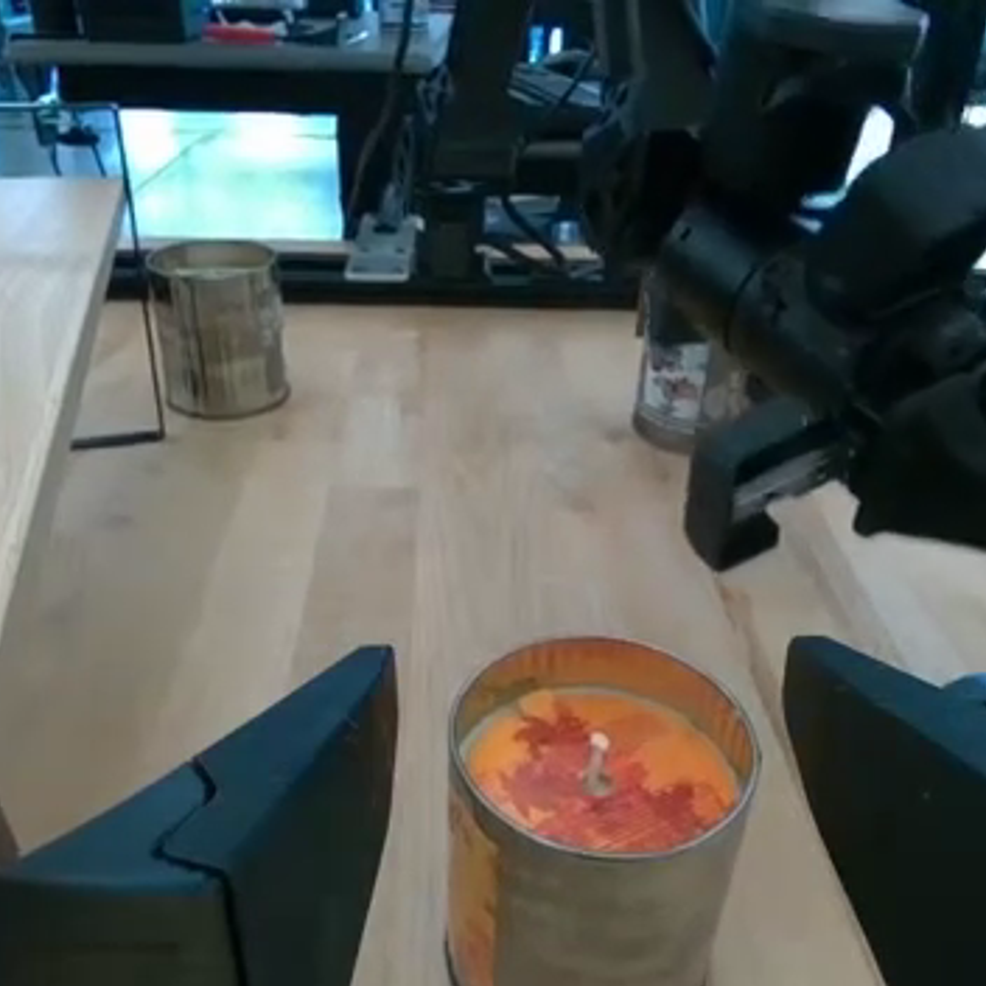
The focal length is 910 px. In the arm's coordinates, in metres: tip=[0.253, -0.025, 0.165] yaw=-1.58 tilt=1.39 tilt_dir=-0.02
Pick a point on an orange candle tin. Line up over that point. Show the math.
Orange candle tin: pixel (600, 740)
Spot straight below the gripper: (560, 874)
Offset right in the image ≈ 0.020 m
Offset up in the image ≈ 0.091 m
Image right, in the arm's axes = (cos(yaw), sin(yaw)) = (cos(-1.58), sin(-1.58)) = (-0.009, -1.000)
Image up, in the arm's axes = (-sin(yaw), cos(yaw)) = (1.000, -0.009)
Move = offset right * image right + offset up * image up = 0.020 * (-0.009, -1.000) + 0.091 * (1.000, -0.009) = (0.091, -0.021) m
Target = tip + move = (0.253, -0.025) + (0.091, -0.021) = (0.344, -0.046) m
Length of the move = sqrt(0.091^2 + (-0.021)^2) = 0.093 m
Already lined up (within 0.02 m)? 0.093 >= 0.02, so no
